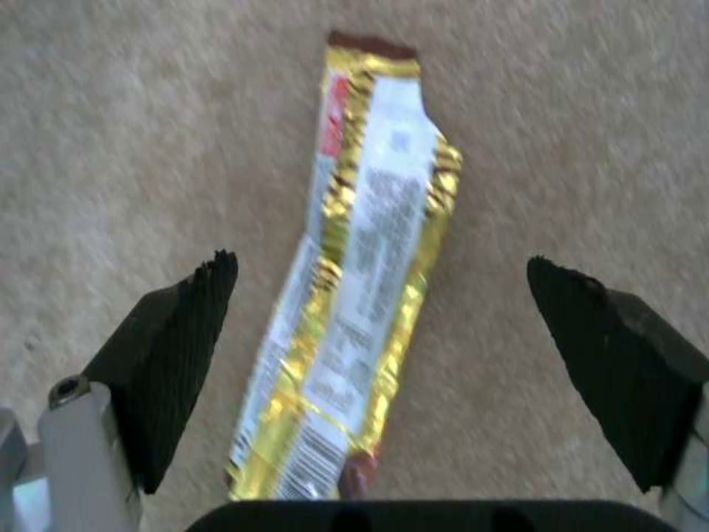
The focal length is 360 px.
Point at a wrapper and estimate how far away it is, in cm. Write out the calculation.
Pixel: (355, 297)
Edge pixels: (292, 265), (425, 297)
Size in the image = √((425 − 292)² + (297 − 265)²) = 137 px
Physical size ≈ 7.4 cm
Depth = focal length × physical size ÷ size in the image = 360 × 7.4 ÷ 137 = 19.4 cm
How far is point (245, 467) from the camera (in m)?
0.191
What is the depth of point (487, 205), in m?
0.201
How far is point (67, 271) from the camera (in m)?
0.217
